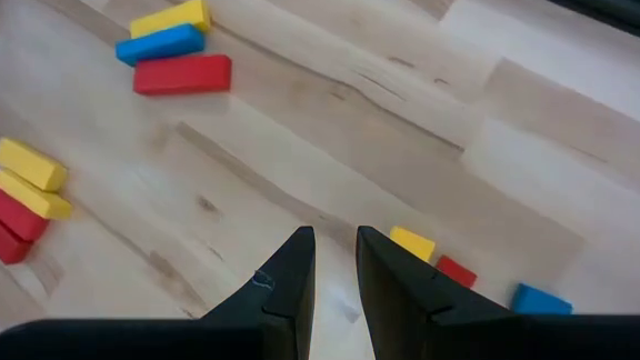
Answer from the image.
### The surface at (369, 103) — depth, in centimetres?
Its depth is about 29.0 cm.

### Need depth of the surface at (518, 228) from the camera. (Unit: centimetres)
Maybe 25.6 cm.

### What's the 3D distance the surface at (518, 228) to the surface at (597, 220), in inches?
Around 1.9 in.

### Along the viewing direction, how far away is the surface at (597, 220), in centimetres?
Estimated at 24.7 cm.

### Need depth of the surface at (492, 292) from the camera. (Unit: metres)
That's 0.254 m.

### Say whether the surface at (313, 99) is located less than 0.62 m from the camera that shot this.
Yes

